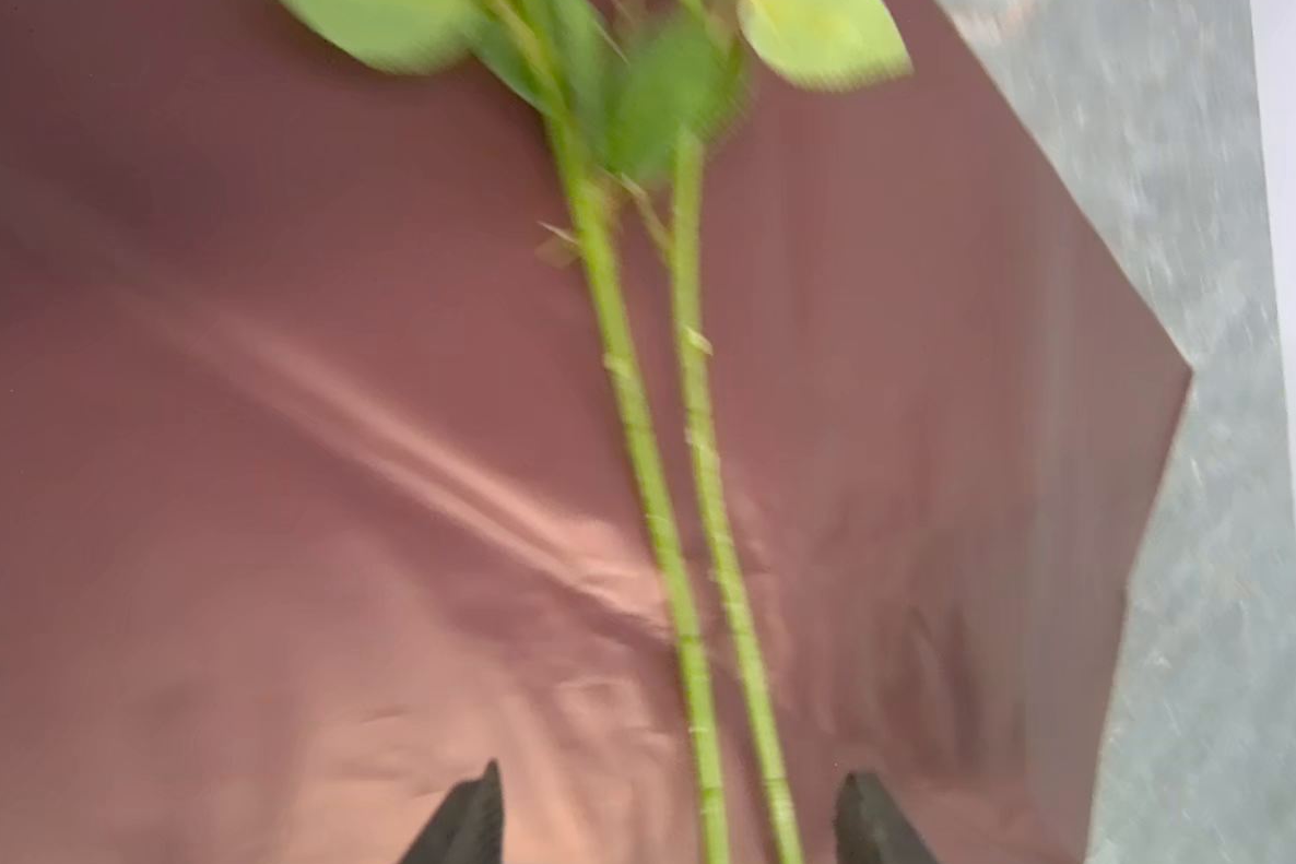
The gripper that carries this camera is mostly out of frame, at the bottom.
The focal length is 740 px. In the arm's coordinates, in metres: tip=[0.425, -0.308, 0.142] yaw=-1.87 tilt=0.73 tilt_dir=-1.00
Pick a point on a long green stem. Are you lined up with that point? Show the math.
Long green stem: at (693, 348)
Spot straight below the gripper: (407, 628)
Offset right in the image ~ 0.092 m
Offset up in the image ~ 0.079 m
Image right, in the arm's axes = (cos(yaw), sin(yaw)) = (cos(-1.87), sin(-1.87)) = (-0.295, -0.956)
Image up, in the arm's axes = (-sin(yaw), cos(yaw)) = (0.956, -0.295)
Move = offset right * image right + offset up * image up = 0.092 * (-0.295, -0.956) + 0.079 * (0.956, -0.295) = (0.048, -0.111) m
New position = tip + move = (0.425, -0.308) + (0.048, -0.111) = (0.473, -0.419) m
Length of the move = sqrt(0.048**2 + (-0.111)**2) = 0.121 m
Lined up (within 0.02 m)? 0.121 >= 0.02, so no
